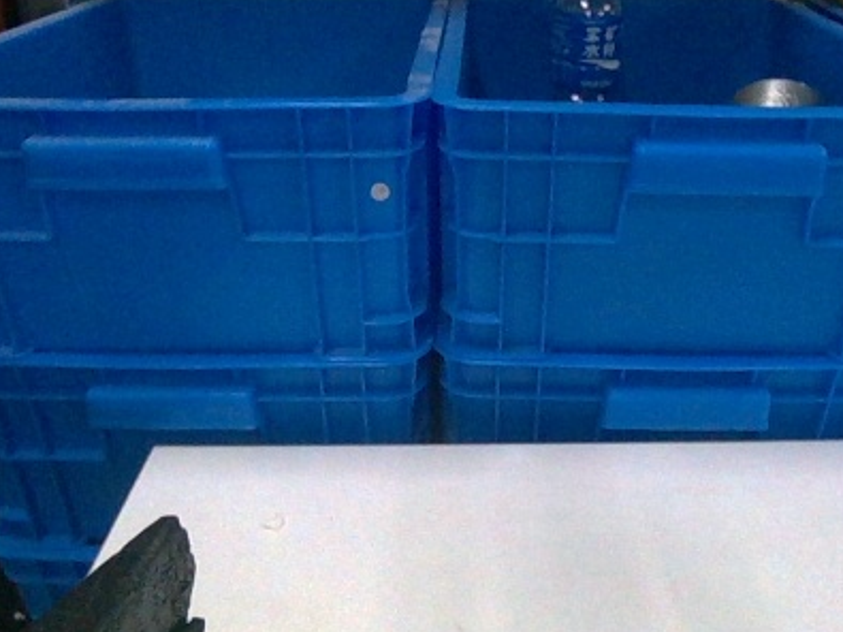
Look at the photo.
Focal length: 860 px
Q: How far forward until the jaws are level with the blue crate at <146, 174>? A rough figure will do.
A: Approx. 14 in.
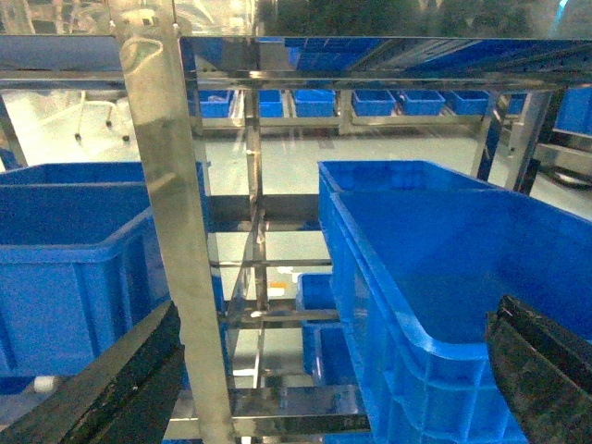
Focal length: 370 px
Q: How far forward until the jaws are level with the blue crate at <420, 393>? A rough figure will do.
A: Approx. 4 in.
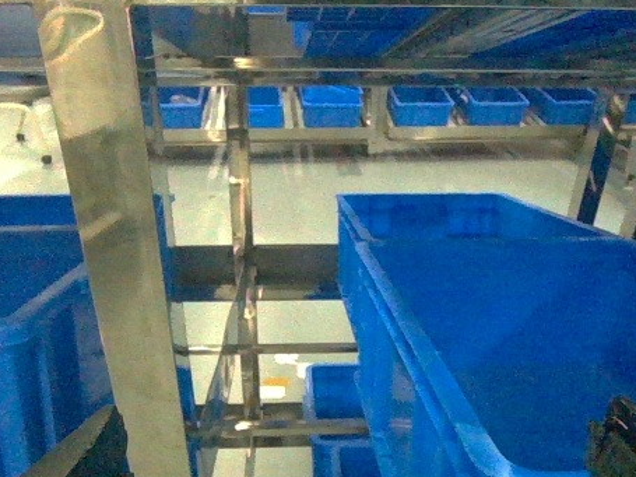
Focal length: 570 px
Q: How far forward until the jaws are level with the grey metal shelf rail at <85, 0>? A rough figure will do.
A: Approx. 7 in.
